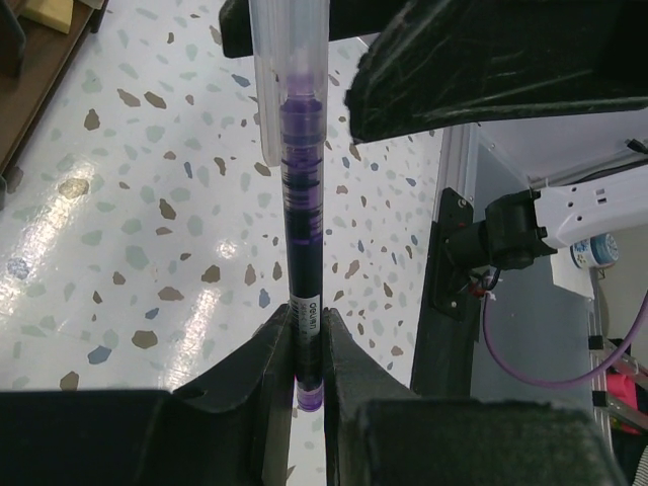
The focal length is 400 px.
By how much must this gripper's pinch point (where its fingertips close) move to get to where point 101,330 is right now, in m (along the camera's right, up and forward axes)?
(-0.164, -0.039, 0.146)

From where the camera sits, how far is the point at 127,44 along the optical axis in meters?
0.358

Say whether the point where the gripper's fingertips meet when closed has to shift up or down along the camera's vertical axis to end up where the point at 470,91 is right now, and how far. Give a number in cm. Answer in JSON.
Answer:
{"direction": "up", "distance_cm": 5.8}

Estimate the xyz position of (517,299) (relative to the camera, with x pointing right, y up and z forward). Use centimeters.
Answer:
(32.4, -9.2, 67.9)

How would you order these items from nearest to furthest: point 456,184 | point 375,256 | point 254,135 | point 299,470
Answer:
point 299,470, point 254,135, point 375,256, point 456,184

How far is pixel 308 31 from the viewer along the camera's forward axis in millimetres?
74

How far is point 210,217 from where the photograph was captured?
1.218 ft

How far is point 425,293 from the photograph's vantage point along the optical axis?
0.537 metres

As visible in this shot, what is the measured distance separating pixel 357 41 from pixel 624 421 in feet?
3.036

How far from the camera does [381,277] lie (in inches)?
19.43

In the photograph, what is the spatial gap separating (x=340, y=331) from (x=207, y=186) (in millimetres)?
302

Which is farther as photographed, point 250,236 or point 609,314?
point 609,314

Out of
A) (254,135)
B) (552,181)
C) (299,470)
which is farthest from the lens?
(552,181)

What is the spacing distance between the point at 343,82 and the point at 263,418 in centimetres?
53.1

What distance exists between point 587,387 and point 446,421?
3.045 ft

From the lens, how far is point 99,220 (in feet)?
1.020

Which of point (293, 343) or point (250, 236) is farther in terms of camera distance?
point (250, 236)

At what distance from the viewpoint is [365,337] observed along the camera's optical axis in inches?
17.88

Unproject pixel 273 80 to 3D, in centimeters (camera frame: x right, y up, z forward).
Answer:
(-1.2, 3.4, 8.1)

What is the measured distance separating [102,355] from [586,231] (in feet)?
1.580

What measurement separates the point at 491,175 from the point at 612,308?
1.699 feet

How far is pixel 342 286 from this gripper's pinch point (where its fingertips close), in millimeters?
305

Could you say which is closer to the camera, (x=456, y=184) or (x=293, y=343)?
(x=293, y=343)

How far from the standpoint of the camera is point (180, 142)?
36.9 centimetres

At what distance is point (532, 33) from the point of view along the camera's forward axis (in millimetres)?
83

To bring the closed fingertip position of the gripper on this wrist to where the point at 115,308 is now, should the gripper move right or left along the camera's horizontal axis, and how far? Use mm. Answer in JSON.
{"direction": "left", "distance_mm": 158}

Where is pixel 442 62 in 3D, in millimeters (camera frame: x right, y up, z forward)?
(22, 36, 77)
